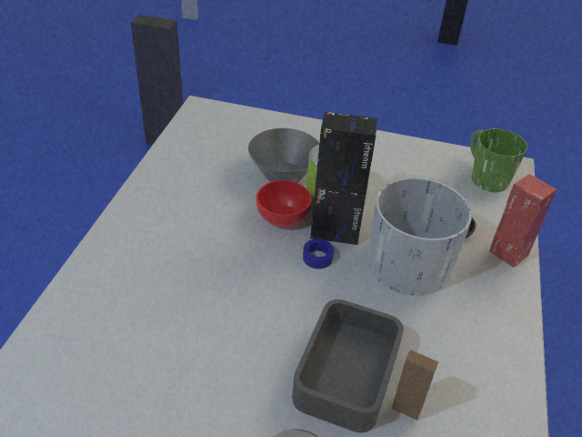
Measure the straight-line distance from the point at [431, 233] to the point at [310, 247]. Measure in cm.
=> about 20.3 cm
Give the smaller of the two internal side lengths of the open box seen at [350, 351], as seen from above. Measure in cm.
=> about 9.9 cm
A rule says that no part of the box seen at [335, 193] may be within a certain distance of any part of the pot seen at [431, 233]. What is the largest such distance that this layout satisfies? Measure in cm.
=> about 1.9 cm
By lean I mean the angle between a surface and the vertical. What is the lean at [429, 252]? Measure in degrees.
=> about 1 deg
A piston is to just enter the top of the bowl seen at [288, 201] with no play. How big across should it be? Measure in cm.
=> about 8.6 cm
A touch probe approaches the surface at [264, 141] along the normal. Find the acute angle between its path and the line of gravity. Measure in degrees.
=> about 61 deg
